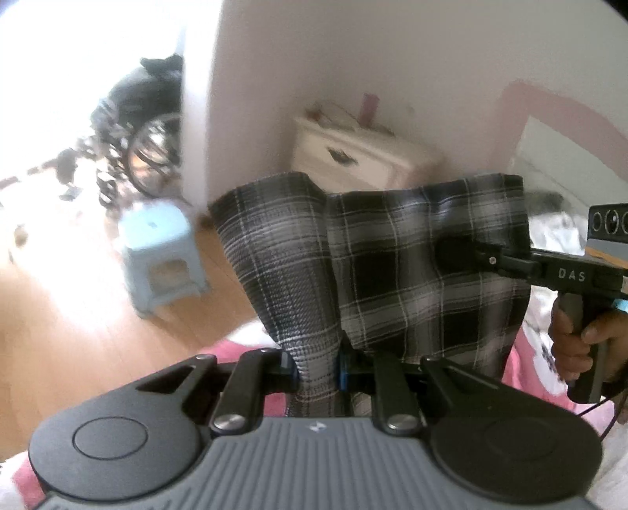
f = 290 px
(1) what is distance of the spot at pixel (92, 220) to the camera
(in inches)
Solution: about 50.6 in
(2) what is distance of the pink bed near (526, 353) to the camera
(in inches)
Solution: about 19.4 in
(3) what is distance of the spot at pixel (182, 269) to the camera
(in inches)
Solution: about 39.6 in
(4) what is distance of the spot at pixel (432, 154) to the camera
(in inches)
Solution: about 45.1 in
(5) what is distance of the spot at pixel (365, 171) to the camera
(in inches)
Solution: about 40.3 in
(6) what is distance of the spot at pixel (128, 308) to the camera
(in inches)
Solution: about 37.2 in
